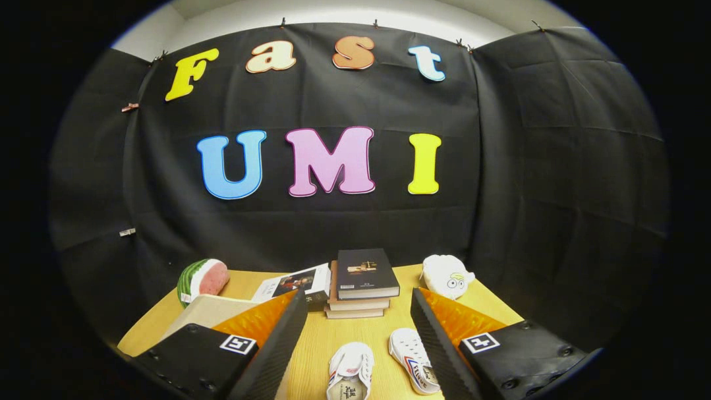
<question>How distant is the white plush toy located at x=448, y=275 from the wooden table located at x=317, y=353?</question>
<answer>Roughly 44.6 cm in a straight line.</answer>
<question>How much distance separates the camera from the open booklet located at x=294, y=282?</question>
<answer>About 59.1 cm.</answer>
<question>distance from camera to the white plush toy located at x=448, y=275?</question>
<answer>57.3 cm, roughly.</answer>
<question>How far does the camera sit from the watermelon-slice toy located at x=202, y=279?</question>
<answer>51.8 cm.</answer>
<question>what is distance of the wooden table located at x=317, y=353 to the camera</question>
<answer>Roughly 37.7 cm.</answer>
<question>Looking at this photo, what's the depth of the spot at pixel x=354, y=70?</question>
<answer>Estimated at 79.5 cm.</answer>
